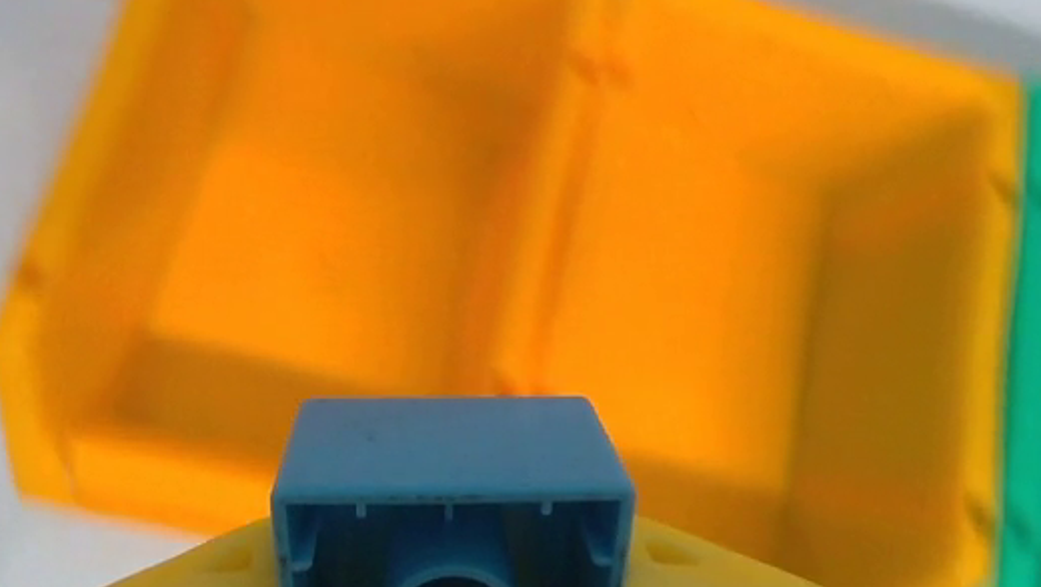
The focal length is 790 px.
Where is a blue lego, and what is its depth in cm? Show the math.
Location: (453, 529)
Opposite edges: (281, 574), (621, 574)
Size in the image = 621 - 281 = 340 px
Physical size ≈ 2.9 cm
Distance = focal length * physical size / size in the image = 790 * 2.9 / 340 = 6.7 cm
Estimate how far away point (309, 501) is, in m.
0.065
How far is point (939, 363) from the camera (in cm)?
20.9
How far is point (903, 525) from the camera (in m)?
0.208
